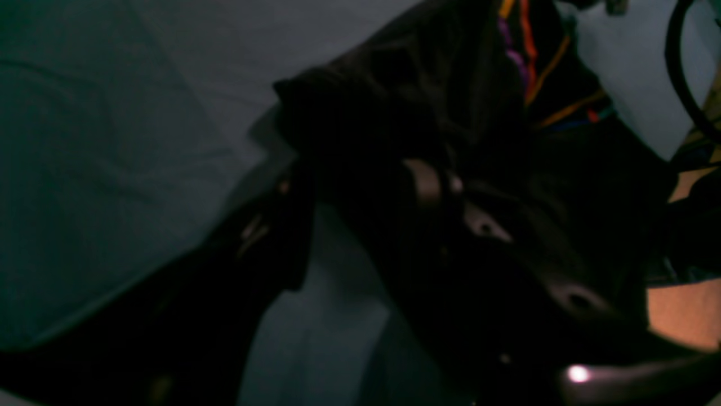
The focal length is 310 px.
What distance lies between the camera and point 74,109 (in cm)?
16.5

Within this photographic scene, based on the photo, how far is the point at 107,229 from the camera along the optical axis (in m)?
0.16

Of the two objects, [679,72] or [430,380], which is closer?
[430,380]

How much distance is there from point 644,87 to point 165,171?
0.42m

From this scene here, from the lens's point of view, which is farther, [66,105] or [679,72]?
[679,72]

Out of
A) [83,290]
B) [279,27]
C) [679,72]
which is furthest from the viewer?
[679,72]

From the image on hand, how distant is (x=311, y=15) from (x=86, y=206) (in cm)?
18.4

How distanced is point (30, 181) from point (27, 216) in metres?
0.02

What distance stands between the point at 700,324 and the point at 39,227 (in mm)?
2050

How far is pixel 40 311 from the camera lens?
14.1cm

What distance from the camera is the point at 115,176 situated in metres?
0.16

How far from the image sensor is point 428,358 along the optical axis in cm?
18.0

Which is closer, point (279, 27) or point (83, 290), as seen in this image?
point (83, 290)

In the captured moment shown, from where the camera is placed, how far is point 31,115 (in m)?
0.16

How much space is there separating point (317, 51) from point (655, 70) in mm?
348

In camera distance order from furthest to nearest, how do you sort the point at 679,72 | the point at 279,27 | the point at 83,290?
the point at 679,72 → the point at 279,27 → the point at 83,290

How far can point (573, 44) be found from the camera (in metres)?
0.27

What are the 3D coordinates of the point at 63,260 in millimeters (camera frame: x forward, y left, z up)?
(148, 149, -27)

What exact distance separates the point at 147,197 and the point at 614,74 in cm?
39.7

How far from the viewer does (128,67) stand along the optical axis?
177mm

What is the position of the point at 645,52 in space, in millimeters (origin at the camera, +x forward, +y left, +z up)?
(312, -290, 160)

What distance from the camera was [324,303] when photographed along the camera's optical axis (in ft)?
0.58

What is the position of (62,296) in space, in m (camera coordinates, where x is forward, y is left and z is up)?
(0.145, 0.146, -0.043)
